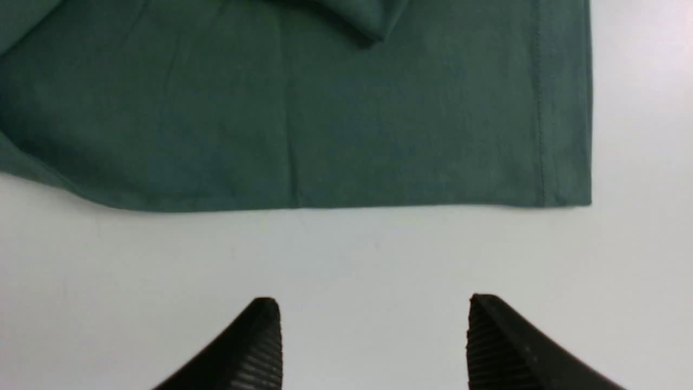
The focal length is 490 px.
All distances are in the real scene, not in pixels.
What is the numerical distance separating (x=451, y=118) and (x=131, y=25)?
0.161 m

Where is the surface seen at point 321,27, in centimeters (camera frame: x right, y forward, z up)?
(-1.7, 23.9, 8.5)

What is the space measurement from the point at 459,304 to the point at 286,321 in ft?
0.289

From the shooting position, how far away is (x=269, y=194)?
24.5 centimetres

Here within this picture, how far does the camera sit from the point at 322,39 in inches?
9.42

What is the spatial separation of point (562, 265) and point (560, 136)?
0.209 ft

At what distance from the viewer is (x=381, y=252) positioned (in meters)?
0.246

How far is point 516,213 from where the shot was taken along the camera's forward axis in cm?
24.5

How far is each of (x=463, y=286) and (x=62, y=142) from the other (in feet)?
0.693

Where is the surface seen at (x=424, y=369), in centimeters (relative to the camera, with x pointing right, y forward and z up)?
(3.5, 25.4, -8.5)

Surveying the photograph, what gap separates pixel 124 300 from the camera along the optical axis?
0.253 metres

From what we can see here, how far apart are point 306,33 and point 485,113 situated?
0.096 meters

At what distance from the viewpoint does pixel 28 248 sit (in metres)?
0.252

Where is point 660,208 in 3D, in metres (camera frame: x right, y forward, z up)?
(0.151, 0.246, -0.002)

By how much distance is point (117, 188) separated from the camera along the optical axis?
0.245 m

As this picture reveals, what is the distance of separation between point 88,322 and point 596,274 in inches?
10.21

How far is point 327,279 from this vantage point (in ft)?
0.814

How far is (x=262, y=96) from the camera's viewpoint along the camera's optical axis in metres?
0.242
